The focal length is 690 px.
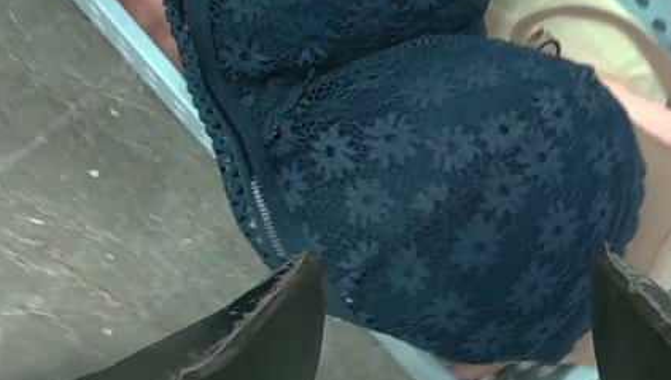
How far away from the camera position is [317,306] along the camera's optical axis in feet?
0.47

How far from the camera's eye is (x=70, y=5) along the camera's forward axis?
0.998ft

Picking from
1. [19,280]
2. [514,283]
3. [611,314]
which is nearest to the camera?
[611,314]

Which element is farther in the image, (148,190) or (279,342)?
(148,190)

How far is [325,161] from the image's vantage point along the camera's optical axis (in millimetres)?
212

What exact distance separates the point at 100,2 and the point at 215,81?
40 mm

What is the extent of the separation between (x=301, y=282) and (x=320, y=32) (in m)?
0.12

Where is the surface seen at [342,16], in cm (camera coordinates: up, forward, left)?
(5.7, 22.9, -0.3)

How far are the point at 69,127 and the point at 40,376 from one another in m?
0.10

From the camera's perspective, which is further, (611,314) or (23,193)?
(23,193)

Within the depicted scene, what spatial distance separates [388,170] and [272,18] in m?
0.07

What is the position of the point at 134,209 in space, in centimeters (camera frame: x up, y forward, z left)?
(-0.8, 29.9, 7.9)

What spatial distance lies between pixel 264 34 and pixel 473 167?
84 millimetres

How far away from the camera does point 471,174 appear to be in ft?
0.65

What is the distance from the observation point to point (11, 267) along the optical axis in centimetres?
28.6

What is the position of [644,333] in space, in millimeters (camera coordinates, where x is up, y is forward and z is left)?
(-22, 99, -47)

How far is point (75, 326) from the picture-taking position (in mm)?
288

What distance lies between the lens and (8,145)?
0.29 metres

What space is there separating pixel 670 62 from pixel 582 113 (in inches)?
4.80

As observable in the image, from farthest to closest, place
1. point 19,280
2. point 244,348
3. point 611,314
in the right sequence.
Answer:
point 19,280 > point 611,314 > point 244,348

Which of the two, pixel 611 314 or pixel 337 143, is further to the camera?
pixel 337 143

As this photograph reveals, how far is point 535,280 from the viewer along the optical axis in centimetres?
20.6

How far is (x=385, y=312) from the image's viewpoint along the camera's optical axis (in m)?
0.21
